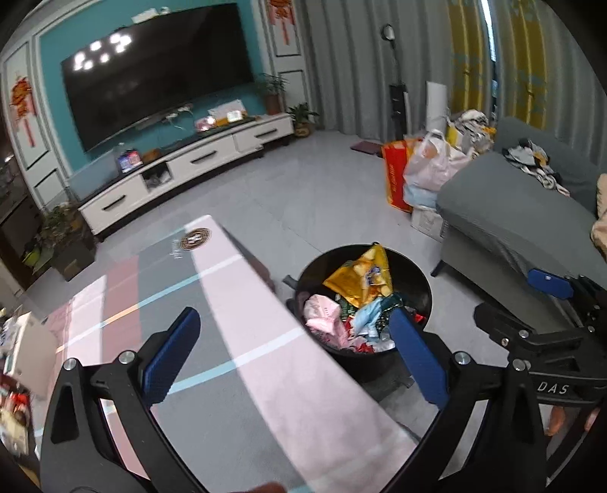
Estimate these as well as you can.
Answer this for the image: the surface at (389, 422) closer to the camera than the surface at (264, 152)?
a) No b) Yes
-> b) Yes
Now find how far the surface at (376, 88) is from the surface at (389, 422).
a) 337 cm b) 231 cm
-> b) 231 cm
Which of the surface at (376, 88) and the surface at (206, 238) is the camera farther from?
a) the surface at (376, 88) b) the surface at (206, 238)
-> a) the surface at (376, 88)
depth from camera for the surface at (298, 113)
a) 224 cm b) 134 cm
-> a) 224 cm
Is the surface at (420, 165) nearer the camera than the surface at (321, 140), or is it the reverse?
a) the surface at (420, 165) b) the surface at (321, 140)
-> a) the surface at (420, 165)
